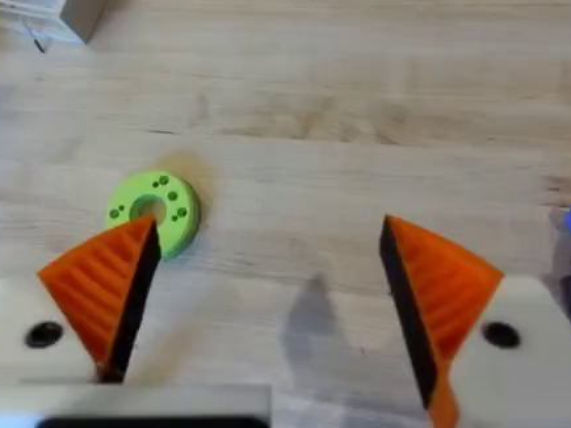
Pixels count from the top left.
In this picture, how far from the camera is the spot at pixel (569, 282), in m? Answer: 0.369 metres
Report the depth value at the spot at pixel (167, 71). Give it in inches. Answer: 19.8 inches
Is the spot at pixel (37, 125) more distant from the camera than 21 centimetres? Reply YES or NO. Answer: YES
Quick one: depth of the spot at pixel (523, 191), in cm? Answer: 41.0 centimetres
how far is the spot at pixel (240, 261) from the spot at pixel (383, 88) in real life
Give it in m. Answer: 0.210 metres
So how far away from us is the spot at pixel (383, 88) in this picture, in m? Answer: 0.454 metres
